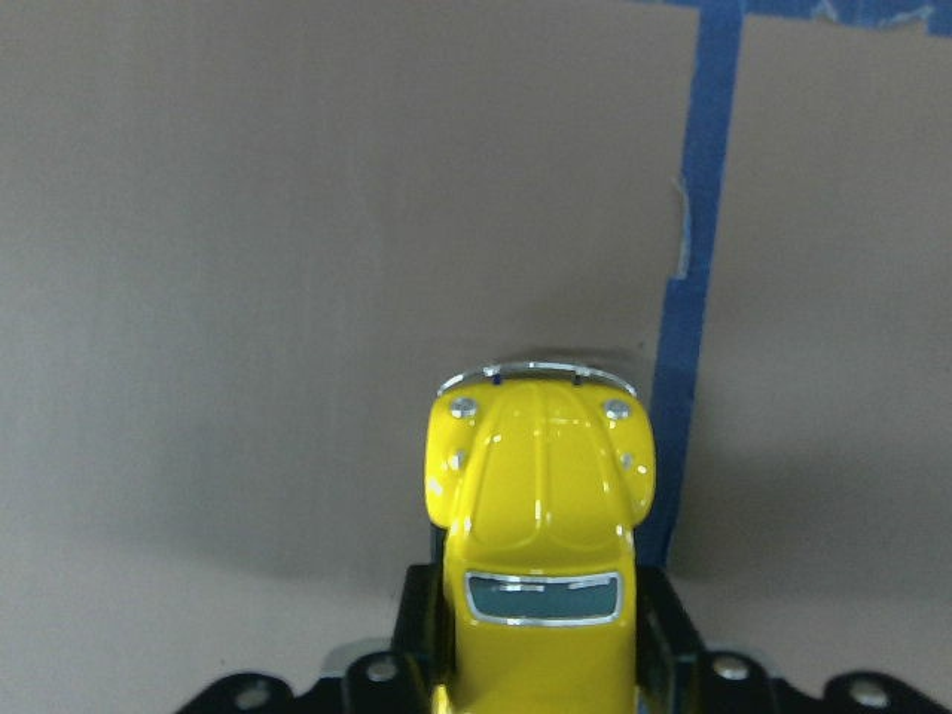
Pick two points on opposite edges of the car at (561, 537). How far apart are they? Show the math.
Real span ≈ 3.8 cm
Edges: (442, 537), (632, 537)
Span in pixels = 632 − 442 = 190 px
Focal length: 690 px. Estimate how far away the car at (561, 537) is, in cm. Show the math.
Depth = focal length × real span ÷ span in pixels = 690 × 3.8 ÷ 190 = 13.8 cm
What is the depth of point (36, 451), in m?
0.17
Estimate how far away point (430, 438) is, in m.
0.14
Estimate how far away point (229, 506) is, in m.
0.17
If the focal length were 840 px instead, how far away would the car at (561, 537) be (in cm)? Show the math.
Depth = focal length × real span ÷ span in pixels = 840 × 3.8 ÷ 190 = 16.8 cm
